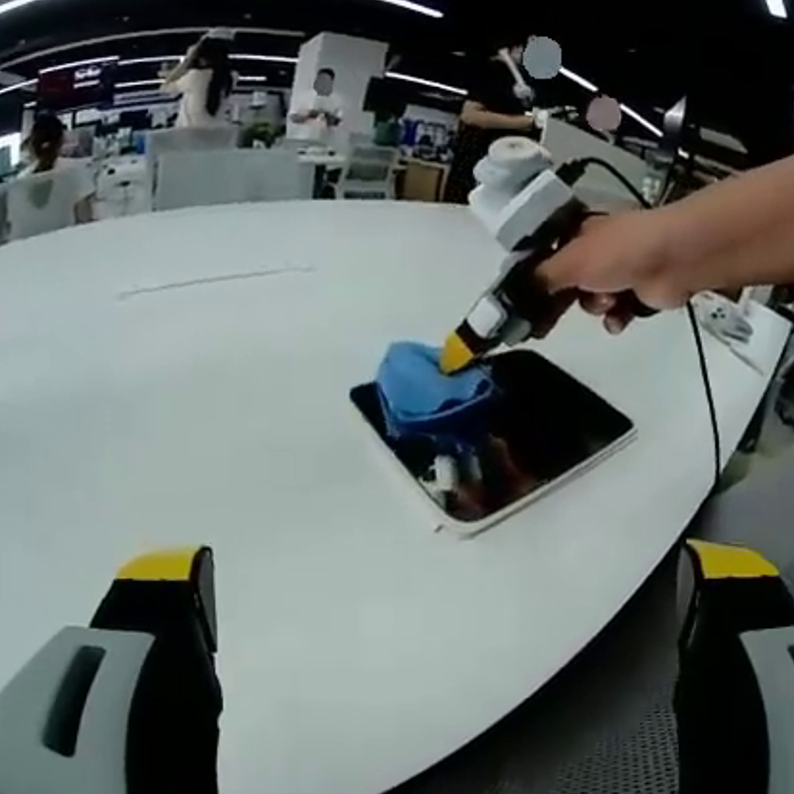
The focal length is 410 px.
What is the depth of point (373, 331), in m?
0.46
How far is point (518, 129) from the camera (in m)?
1.39
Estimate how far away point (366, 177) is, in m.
3.01
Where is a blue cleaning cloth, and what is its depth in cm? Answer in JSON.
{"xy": [431, 404], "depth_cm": 33.0}
